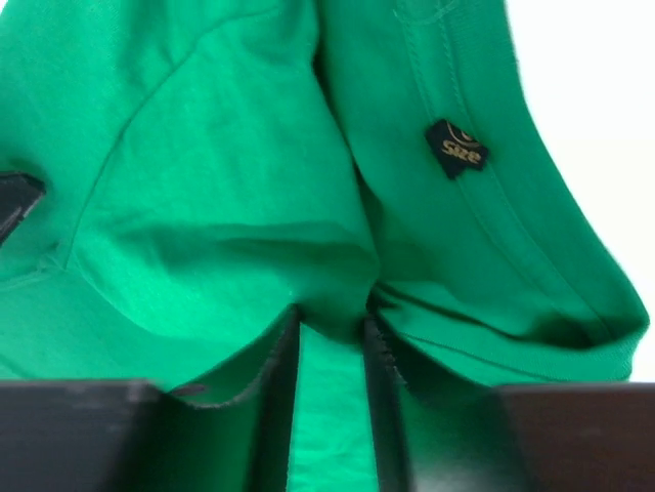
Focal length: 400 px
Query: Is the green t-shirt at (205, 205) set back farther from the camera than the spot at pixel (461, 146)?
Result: Yes.
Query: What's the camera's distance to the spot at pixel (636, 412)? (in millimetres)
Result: 32 millimetres.
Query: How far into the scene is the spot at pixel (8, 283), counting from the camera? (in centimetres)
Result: 29.1 centimetres.
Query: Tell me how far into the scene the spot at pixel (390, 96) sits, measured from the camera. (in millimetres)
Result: 116 millimetres.
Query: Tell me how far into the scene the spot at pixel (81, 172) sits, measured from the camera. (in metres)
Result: 0.192 metres.
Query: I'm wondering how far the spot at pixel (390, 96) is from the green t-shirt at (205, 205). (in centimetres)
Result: 9.4 centimetres.
